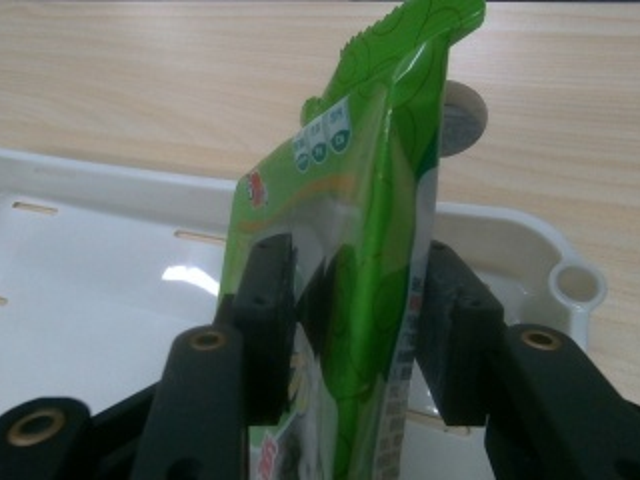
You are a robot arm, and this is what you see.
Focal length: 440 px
<question>Calculate the distance from the tray at column 85, row 301 to the small round disc at column 465, row 121. (Unit: mm)</question>
<answer>Roughly 213 mm in a straight line.</answer>
<question>depth of the small round disc at column 465, row 121
(Unit: mm)</question>
<answer>Around 218 mm.</answer>
<question>Could you estimate how far the tray at column 85, row 301 is from the camera? (Unit: mm)</question>
<answer>Estimated at 219 mm.</answer>
<question>Determine whether the spot at column 373, row 243 or the spot at column 515, row 261 is closer to the camera.</question>
<answer>The spot at column 373, row 243, I think.</answer>
<question>What's the distance from my viewpoint to the spot at column 71, row 137? (Unit: mm)</question>
<answer>Maybe 272 mm.</answer>
<question>I want the one farther from the camera, the spot at column 125, row 271 or the spot at column 377, row 349.</question>
<answer>The spot at column 125, row 271, I'd say.</answer>
<question>I'd like the distance from the camera to the spot at column 25, row 85. (Unit: mm)</question>
<answer>The spot at column 25, row 85 sits about 302 mm away.</answer>
